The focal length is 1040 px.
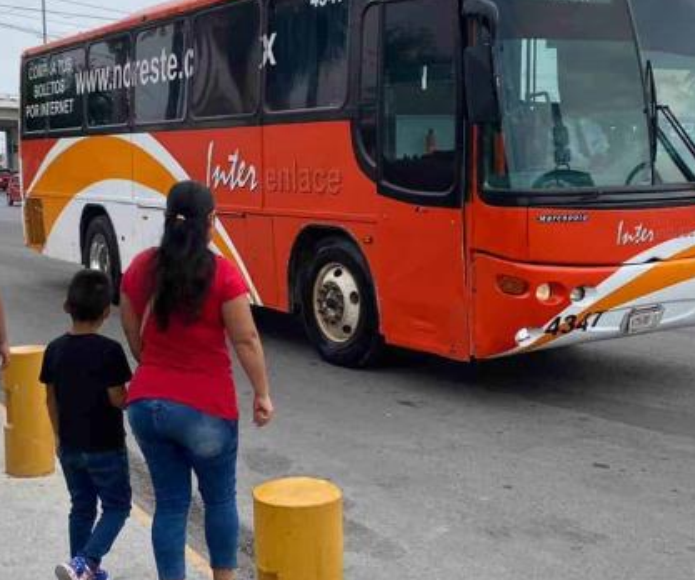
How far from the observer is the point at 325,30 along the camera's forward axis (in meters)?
8.24

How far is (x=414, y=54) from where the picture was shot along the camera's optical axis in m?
7.34

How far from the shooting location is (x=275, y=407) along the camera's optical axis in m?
7.29

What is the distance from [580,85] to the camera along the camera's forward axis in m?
6.93

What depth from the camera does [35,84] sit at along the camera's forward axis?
14.3 meters

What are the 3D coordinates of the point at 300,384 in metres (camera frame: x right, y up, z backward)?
(-0.36, -0.72, -8.05)

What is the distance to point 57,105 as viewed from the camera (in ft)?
44.1

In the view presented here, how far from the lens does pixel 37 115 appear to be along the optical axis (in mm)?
14060

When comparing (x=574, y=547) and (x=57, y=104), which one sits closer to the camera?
(x=574, y=547)

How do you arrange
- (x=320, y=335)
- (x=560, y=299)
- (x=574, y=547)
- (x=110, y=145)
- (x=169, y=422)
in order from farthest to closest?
(x=110, y=145) → (x=320, y=335) → (x=560, y=299) → (x=574, y=547) → (x=169, y=422)

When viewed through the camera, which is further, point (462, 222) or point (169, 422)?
point (462, 222)

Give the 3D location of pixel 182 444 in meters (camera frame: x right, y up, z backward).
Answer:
(-0.57, -0.53, -3.60)

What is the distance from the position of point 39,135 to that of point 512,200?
9.17m

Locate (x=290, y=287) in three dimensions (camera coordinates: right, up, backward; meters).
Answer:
(-0.49, 0.02, -8.92)

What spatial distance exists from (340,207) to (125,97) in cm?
448

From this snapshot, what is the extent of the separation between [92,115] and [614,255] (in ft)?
24.8

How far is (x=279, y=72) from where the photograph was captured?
8.81m

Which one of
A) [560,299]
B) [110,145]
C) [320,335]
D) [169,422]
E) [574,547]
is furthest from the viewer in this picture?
[110,145]

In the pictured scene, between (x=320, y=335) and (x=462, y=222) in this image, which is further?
(x=320, y=335)

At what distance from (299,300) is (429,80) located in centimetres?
250

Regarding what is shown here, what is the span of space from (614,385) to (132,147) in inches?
237

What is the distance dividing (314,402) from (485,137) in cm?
223

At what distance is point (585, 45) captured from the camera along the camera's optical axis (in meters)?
6.99
